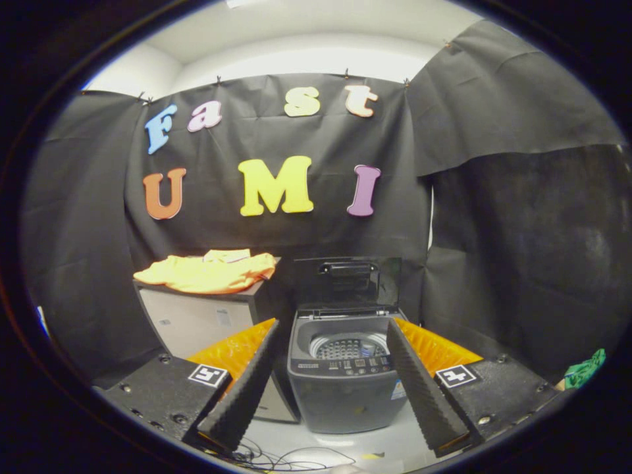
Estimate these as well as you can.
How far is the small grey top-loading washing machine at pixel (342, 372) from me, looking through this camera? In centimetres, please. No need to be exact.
The small grey top-loading washing machine at pixel (342, 372) appears at a camera distance of 43 cm.

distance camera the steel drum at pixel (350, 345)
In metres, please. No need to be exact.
The steel drum at pixel (350, 345) has a depth from the camera of 0.68 m.

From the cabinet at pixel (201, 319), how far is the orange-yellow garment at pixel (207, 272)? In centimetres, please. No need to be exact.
The Euclidean distance from the cabinet at pixel (201, 319) to the orange-yellow garment at pixel (207, 272) measures 14 cm.

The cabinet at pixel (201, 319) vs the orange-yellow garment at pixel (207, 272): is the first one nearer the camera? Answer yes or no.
Yes.

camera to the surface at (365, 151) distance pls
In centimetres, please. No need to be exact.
In camera coordinates, the surface at (365, 151) has a depth of 99 cm.

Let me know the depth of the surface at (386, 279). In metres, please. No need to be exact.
The surface at (386, 279) has a depth from the camera of 0.67 m.

